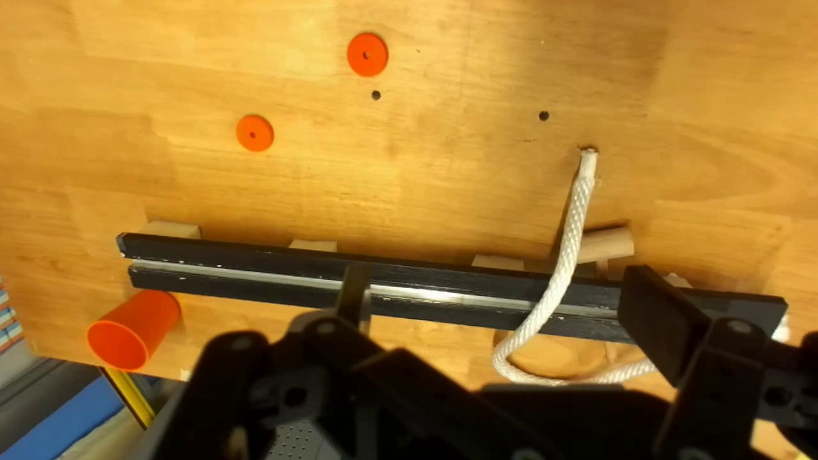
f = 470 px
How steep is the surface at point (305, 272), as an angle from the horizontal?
4 deg
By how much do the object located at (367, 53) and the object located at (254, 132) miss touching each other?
4.3 inches
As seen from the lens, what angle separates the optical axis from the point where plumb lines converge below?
29 deg
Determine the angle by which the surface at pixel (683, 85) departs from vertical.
90 deg
